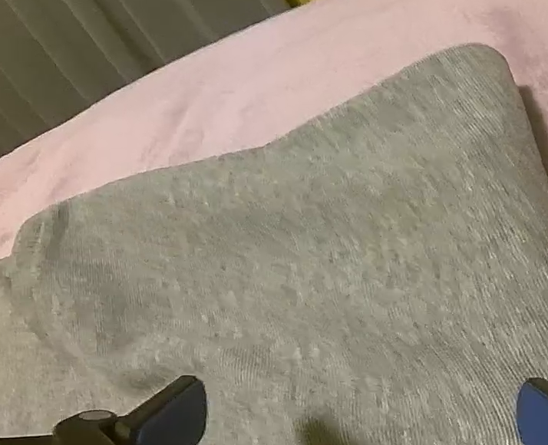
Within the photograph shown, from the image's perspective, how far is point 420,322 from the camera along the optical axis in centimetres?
20.1

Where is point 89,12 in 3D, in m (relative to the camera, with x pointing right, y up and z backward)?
(-0.493, 0.541, -1.359)

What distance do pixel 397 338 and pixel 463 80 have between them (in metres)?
0.127

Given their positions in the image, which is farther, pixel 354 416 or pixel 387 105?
pixel 387 105

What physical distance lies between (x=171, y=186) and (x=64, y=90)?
4.539 ft

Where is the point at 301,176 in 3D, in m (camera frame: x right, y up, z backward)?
(0.012, 0.021, -0.263)

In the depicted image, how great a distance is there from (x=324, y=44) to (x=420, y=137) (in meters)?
0.235

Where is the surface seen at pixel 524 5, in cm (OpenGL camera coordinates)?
(16.3, 14.9, -33.7)

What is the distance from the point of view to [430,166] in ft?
0.758

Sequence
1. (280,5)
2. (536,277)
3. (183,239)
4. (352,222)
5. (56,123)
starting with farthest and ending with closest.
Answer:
(56,123) → (280,5) → (183,239) → (352,222) → (536,277)

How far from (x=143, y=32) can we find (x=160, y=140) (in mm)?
1012

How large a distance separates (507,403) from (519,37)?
0.238 m

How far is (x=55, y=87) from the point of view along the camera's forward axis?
1.539 meters

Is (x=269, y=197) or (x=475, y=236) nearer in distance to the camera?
(x=475, y=236)

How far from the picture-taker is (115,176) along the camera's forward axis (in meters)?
0.488

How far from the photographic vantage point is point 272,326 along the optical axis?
23.1 cm

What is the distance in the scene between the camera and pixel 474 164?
22.1 centimetres

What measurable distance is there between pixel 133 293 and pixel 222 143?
0.167 meters

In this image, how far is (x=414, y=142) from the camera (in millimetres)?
242

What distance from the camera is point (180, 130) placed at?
0.483 metres

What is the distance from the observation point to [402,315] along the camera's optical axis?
0.675 feet

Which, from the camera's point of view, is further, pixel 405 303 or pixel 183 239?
pixel 183 239

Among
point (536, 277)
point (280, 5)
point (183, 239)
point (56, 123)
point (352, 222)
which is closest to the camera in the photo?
point (536, 277)
